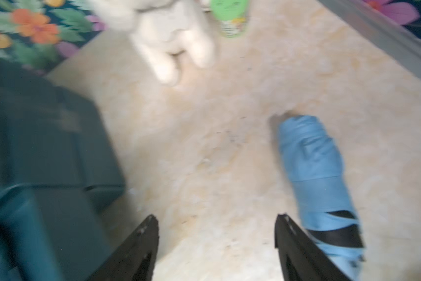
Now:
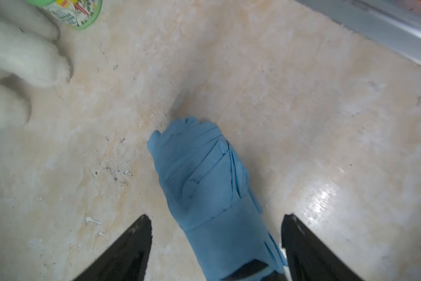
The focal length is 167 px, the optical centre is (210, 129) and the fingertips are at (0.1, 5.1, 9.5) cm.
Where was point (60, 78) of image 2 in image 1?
[210, 65]
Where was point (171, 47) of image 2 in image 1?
[294, 68]
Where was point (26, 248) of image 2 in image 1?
[156, 163]
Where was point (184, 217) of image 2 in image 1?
[307, 170]
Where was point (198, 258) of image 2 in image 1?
[304, 199]
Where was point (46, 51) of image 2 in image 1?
[213, 47]
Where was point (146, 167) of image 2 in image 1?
[257, 140]
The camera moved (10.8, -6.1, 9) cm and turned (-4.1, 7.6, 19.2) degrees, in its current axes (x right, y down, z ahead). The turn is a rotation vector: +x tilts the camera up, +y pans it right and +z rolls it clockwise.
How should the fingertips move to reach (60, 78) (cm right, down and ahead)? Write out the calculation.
Same point in image 1: (210, 65)
Lens distortion: small
Corrected for the turn = (210, 65) rotated by (4.1, -7.6, -19.2) degrees = (164, 57)
Disparity in x = 164 - 60 = 104 px
Pixels from centre = 164 - 210 = -46 px
Depth = (focal length * move right - pixels from centre * move ahead) / disparity = (167 * 10.8 - (-46) * 9) / 104 = (1803.6 - (-414)) / 104 = 2217.6 / 104 = 21.3 cm
Right of the camera ~ -19.4 cm
Down from the camera ~ -6.1 cm
From the fingertips = (right, down, depth) - fingertips = (-19.4, -6.1, 21.3) - (0.1, 5.1, 9.5) = (-19.5, -11.2, 11.8) cm
Between the fingers? no
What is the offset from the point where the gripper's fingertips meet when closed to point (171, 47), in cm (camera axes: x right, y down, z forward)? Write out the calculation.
Same point in image 1: (294, 68)
Lens distortion: small
Corrected for the turn = (294, 68) rotated by (4.1, -7.6, -19.2) degrees = (245, 37)
Disparity in x = 245 - 171 = 74 px
Pixels from centre = 245 - 210 = 35 px
Depth = (focal length * move right - pixels from centre * move ahead) / disparity = (167 * 10.8 - 35 * 9) / 74 = (1803.6 - 315) / 74 = 1488.6 / 74 = 20.1 cm
Right of the camera ~ -4.8 cm
Down from the camera ~ -9.2 cm
From the fingertips = (right, down, depth) - fingertips = (-4.8, -9.2, 20.1) - (0.1, 5.1, 9.5) = (-4.9, -14.3, 10.6) cm
Between the fingers? no
